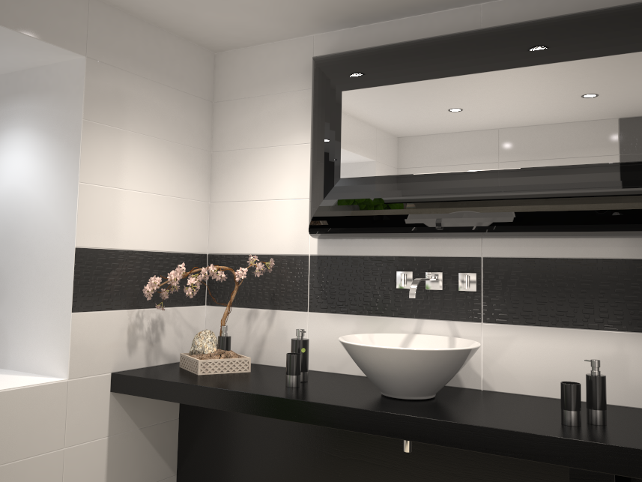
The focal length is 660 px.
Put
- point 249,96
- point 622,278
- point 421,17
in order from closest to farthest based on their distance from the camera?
point 622,278 → point 421,17 → point 249,96

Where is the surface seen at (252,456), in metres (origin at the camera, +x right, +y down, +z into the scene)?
(-0.33, 1.01, 3.18)

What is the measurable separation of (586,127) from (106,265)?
208 centimetres

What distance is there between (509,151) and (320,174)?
85cm

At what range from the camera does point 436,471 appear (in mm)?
2742

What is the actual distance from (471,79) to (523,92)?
0.22 m

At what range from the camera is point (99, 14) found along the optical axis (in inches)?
115

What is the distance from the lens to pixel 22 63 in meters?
2.97

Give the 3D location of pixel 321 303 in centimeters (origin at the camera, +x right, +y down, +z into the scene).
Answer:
(0, 30, 325)

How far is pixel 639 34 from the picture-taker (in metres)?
2.38

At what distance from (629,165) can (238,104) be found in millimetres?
1998

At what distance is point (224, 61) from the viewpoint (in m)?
3.62

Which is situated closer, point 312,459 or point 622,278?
point 622,278

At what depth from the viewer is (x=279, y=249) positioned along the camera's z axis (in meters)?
3.38

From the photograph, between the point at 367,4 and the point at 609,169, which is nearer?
the point at 609,169

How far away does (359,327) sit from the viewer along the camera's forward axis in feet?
10.3

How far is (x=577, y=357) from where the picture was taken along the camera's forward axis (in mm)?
2672

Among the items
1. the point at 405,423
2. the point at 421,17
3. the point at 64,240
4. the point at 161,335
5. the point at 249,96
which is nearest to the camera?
the point at 405,423

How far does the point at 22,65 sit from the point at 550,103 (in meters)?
2.33

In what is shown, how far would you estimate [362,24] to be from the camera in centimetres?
320

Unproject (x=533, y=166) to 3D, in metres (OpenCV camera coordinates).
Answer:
(0.80, -0.28, 2.53)

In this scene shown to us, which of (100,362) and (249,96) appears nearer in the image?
(100,362)

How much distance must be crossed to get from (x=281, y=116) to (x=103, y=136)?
92 centimetres
